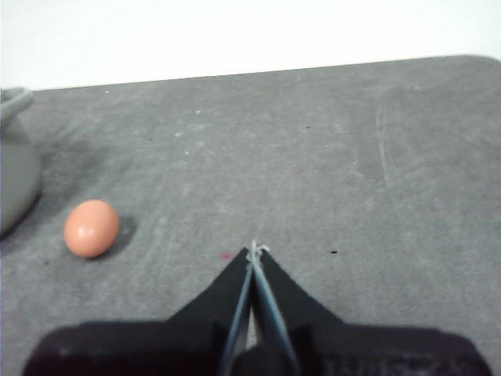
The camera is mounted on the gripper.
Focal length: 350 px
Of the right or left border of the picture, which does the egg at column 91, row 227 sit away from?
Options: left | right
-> right
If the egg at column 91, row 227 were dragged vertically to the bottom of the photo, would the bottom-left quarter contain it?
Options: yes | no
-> yes
